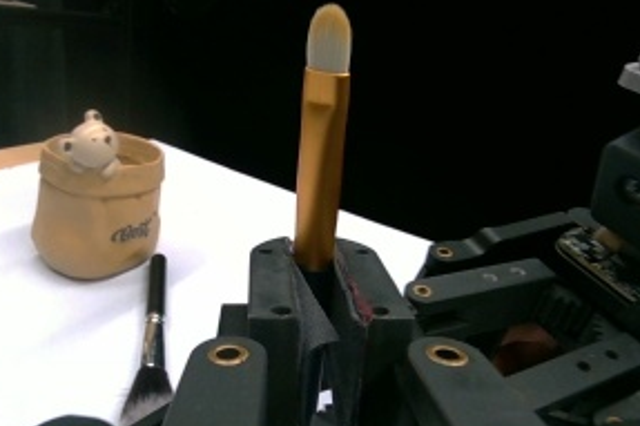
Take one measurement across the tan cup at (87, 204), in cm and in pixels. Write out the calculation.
Physical size ≈ 7.3 cm
Opposite edges: (38, 201), (156, 210)
Apparent size = sqrt((156 - 38)^2 + (210 - 201)^2) = 118 px
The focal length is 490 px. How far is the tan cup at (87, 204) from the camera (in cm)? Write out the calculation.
Distance = focal length * physical size / apparent size = 490 * 7.3 / 118 = 30.3 cm
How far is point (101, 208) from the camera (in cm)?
29.4
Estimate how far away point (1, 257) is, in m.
0.33
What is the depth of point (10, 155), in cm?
52.4
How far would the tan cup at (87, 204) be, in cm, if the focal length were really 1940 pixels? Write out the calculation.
Distance = focal length * physical size / apparent size = 1940 * 7.3 / 118 = 120.0 cm
